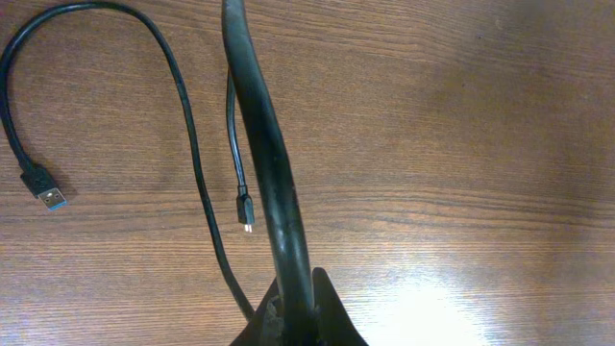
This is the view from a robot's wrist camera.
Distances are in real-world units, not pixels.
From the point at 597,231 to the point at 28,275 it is 54.5 cm.
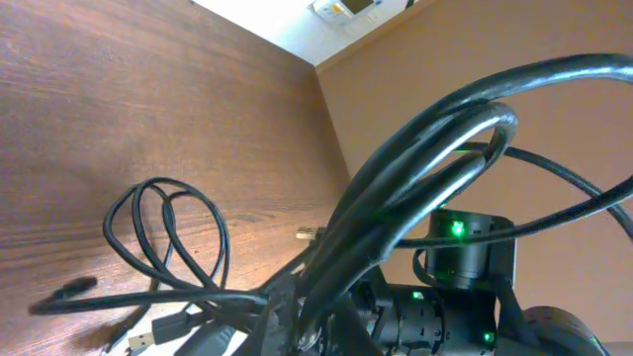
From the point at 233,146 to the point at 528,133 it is 61.7 cm.
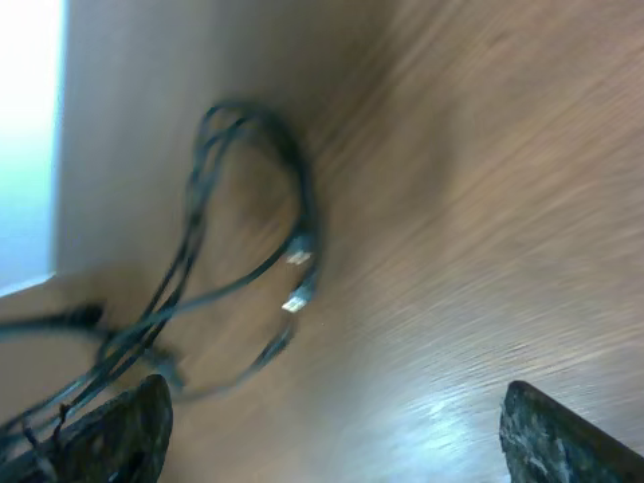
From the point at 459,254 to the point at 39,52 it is 60.1 cm.
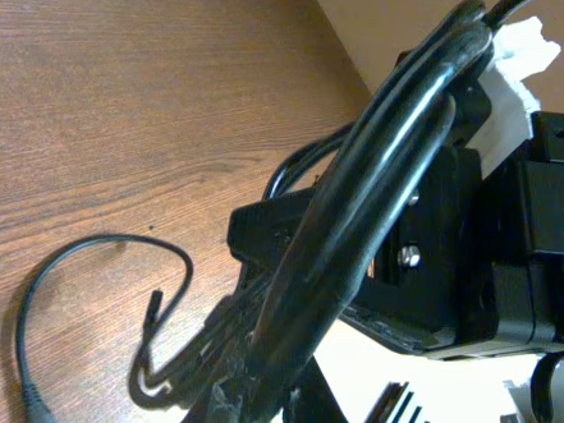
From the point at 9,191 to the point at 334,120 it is 47.1 cm.
